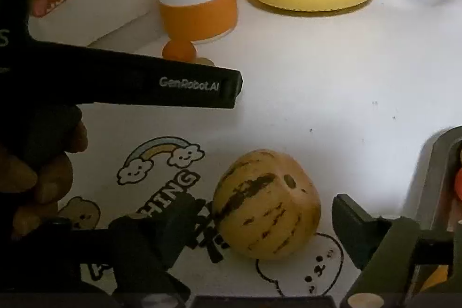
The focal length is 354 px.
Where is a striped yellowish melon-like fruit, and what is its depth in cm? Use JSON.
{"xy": [266, 204], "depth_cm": 13.6}
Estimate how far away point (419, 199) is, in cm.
17.1
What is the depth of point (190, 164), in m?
0.216
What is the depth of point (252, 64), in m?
0.305
